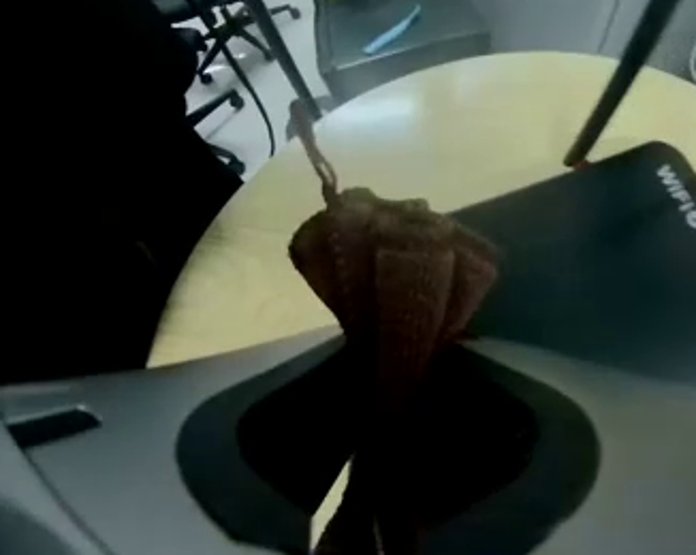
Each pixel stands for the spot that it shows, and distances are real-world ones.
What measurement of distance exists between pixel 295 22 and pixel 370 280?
1.99 m

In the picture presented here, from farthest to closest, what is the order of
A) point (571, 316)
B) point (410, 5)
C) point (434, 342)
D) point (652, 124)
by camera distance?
point (410, 5)
point (652, 124)
point (571, 316)
point (434, 342)

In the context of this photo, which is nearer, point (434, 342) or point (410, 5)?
point (434, 342)

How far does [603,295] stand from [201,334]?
24.5 centimetres

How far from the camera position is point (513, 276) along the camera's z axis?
13.7 centimetres

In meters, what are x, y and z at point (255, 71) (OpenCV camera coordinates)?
(-0.517, -1.014, 1.405)

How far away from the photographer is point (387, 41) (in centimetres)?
54.0

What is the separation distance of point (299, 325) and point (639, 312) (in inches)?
7.29

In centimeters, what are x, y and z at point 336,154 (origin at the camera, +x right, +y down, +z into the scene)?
(-1.1, -9.3, 23.5)

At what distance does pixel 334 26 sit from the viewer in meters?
0.61

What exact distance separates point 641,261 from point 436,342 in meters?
0.11

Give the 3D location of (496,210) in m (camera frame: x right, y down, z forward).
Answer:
(0.072, -0.030, 0.145)

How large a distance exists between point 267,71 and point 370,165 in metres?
1.53

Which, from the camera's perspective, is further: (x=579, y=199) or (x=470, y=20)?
(x=470, y=20)

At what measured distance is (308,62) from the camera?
1.32 m

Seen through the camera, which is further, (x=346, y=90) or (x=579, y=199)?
(x=346, y=90)

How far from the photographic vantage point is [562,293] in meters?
0.13

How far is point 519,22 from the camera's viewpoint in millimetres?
419

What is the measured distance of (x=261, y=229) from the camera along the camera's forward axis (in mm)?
240

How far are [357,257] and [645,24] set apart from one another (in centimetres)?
14.8

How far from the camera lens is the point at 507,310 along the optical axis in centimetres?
14.2

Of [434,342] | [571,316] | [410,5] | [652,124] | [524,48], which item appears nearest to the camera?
[434,342]

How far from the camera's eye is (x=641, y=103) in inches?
6.45
